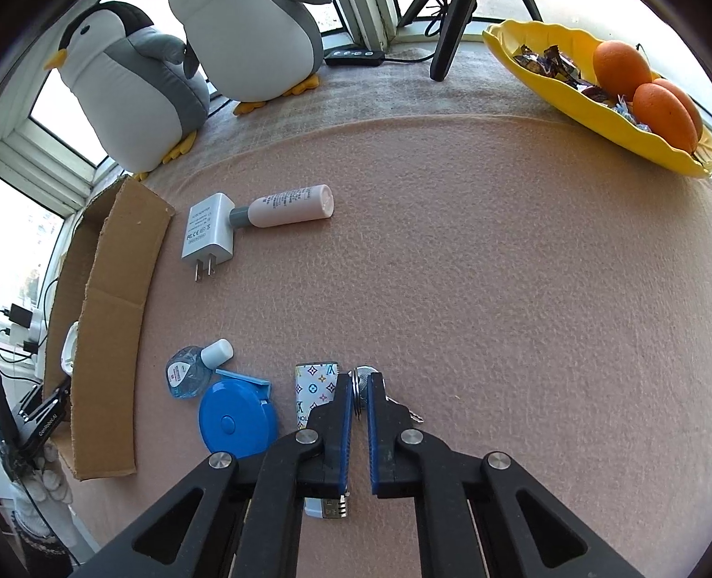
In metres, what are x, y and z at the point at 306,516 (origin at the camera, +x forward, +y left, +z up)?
(0.114, 0.027, -0.122)

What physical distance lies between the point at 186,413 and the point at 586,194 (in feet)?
0.99

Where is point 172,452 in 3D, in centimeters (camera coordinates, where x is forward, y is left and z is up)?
(14.7, 13.5, -11.6)

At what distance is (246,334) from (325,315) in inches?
2.05

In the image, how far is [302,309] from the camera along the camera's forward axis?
153mm

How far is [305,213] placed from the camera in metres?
0.16

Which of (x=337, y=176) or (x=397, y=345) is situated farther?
(x=337, y=176)

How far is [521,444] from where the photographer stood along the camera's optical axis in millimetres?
100

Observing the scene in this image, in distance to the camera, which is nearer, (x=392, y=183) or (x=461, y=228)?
(x=461, y=228)

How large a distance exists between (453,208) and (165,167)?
0.35 m

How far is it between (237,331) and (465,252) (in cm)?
13.9

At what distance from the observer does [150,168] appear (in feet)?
0.91

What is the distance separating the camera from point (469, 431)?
110 mm

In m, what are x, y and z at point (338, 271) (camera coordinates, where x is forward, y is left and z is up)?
(0.154, 0.010, 0.009)

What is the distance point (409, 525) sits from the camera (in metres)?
0.10

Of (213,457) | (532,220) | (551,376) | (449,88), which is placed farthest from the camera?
(449,88)

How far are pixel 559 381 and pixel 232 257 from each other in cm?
20.9

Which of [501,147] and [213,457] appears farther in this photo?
[501,147]

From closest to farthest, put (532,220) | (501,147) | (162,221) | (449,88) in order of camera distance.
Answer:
1. (532,220)
2. (501,147)
3. (449,88)
4. (162,221)

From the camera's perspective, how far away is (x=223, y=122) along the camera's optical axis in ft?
0.88

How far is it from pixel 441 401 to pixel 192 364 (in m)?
0.14

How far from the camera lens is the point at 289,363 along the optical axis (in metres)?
0.14

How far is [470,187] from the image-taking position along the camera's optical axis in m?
0.15
